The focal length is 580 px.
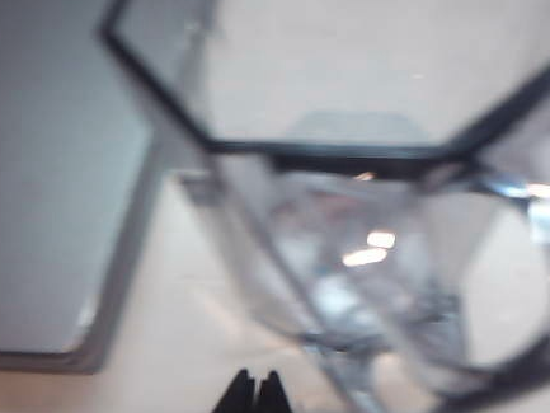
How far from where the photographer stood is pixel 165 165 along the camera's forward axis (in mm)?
204

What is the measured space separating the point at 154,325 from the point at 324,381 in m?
0.053

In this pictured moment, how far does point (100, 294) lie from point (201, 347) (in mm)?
32

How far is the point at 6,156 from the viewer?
0.189 meters

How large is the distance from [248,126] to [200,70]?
37mm

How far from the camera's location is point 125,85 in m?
0.199

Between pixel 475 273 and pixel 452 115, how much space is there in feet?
0.200

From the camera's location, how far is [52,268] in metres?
0.166

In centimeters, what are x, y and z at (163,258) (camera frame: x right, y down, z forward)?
(-3.5, 1.6, 18.6)

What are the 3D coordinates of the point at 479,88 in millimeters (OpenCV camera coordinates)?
(75, -43, 205)

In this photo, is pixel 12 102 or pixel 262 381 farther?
pixel 12 102

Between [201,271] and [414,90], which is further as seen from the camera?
[414,90]

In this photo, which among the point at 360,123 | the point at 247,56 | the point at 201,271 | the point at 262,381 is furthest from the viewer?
the point at 247,56

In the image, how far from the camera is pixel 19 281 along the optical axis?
0.166m

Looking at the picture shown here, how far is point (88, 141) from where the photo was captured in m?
0.189

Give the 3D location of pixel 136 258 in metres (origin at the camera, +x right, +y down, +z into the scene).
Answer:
(-0.043, 0.016, 0.185)

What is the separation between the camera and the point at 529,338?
6.23 inches

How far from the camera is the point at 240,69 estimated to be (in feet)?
0.741

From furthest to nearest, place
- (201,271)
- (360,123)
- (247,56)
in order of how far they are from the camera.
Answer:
(247,56), (360,123), (201,271)

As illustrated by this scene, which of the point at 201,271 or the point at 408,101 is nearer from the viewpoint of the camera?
the point at 201,271

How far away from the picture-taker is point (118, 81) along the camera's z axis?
0.201m

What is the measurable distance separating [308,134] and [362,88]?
29 mm

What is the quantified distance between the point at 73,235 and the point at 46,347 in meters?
0.032
